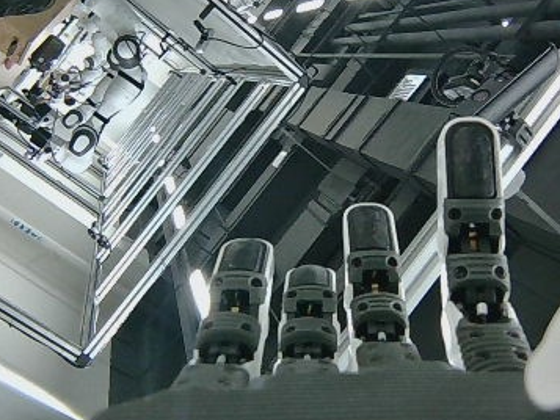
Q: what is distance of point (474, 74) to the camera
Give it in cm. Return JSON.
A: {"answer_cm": 65.0}
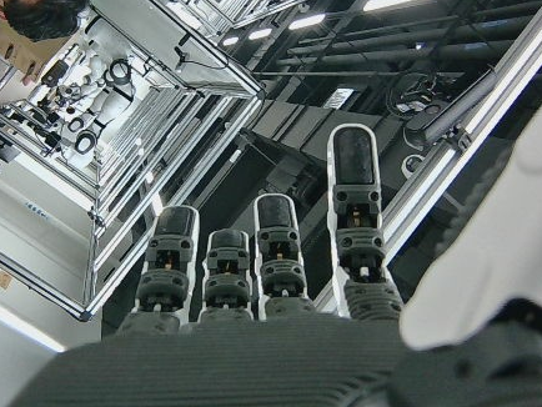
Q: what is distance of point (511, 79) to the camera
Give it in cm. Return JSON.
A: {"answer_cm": 68.5}
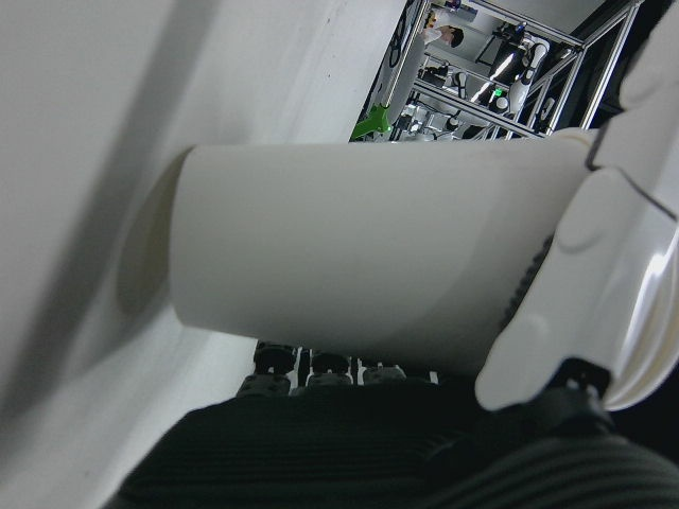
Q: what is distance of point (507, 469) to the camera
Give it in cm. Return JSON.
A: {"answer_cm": 7.2}
